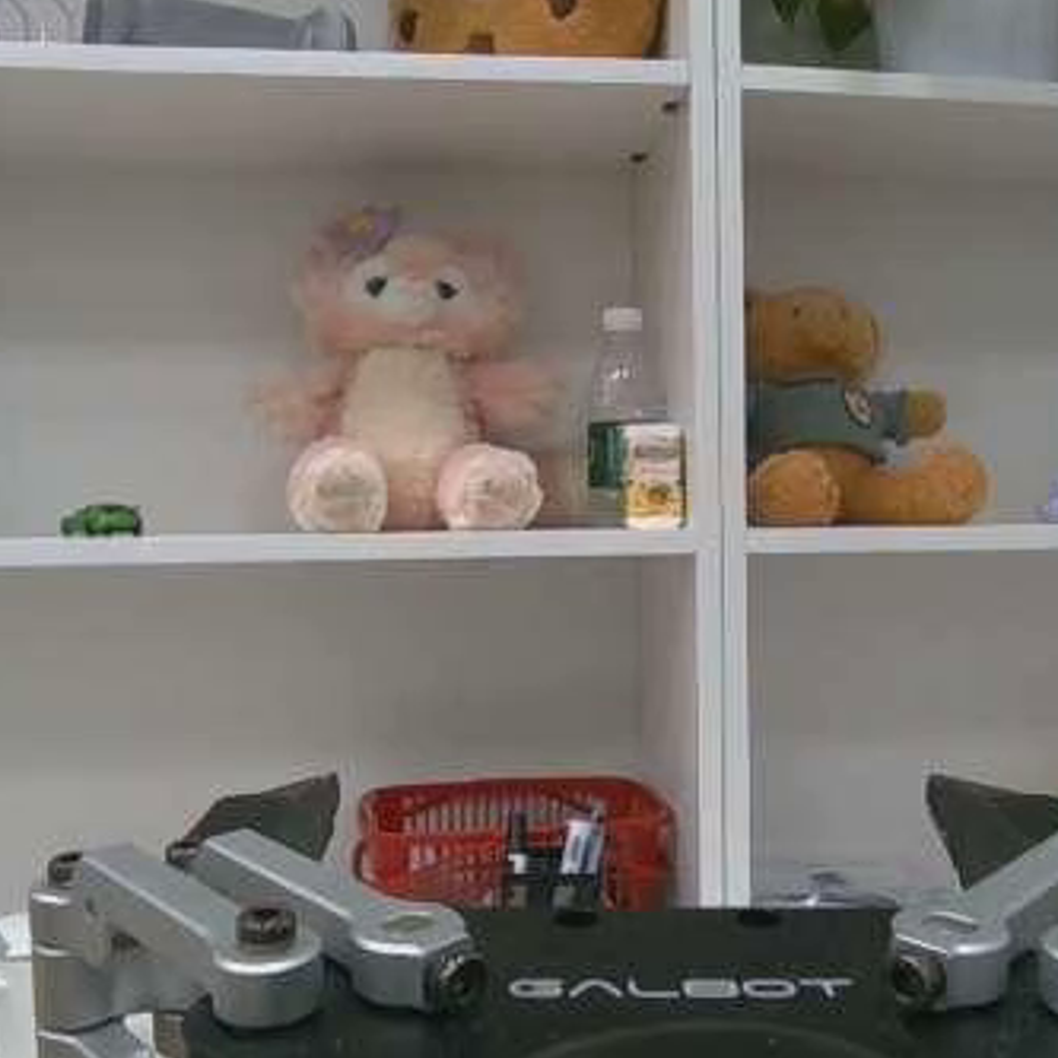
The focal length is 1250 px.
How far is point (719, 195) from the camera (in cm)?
92.1
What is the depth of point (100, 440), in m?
1.090
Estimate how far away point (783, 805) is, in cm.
117.8
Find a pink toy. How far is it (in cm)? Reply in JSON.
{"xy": [411, 395], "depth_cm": 99.2}
